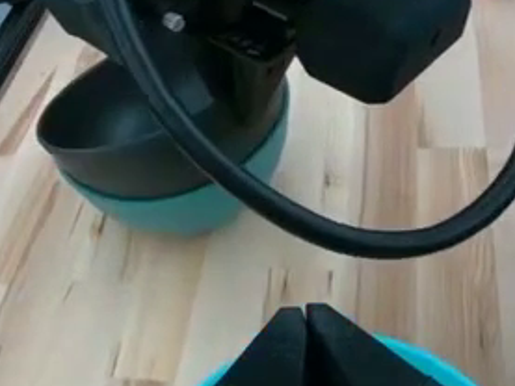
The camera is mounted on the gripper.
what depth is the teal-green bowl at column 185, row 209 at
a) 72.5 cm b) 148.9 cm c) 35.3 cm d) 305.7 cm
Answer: c) 35.3 cm
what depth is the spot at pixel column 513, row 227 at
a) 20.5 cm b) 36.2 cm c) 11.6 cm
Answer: b) 36.2 cm
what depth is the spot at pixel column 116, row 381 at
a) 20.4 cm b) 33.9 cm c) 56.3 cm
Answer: b) 33.9 cm
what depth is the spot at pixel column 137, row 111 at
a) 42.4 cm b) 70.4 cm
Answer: a) 42.4 cm
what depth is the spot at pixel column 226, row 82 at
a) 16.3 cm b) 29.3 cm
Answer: b) 29.3 cm
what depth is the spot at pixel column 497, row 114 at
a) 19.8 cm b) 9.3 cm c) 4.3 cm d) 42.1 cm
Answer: d) 42.1 cm
